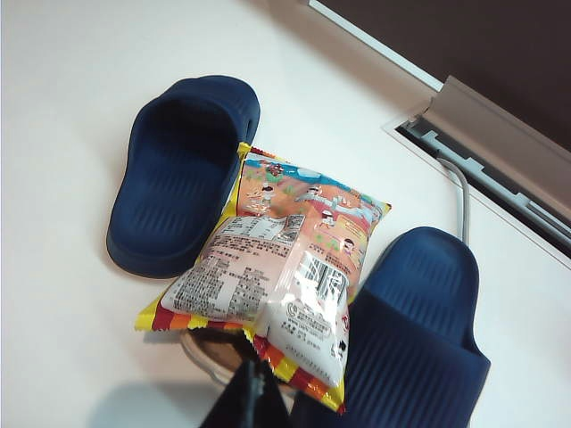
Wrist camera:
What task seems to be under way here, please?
Picking up or placing a snack packet
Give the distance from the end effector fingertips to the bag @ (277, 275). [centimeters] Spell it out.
Sixteen centimetres.
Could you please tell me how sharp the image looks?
The image is somewhat soft and grainy, so the small print is hard to read.
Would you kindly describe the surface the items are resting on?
They are on a plain, smooth white surface that looks like a desktop.
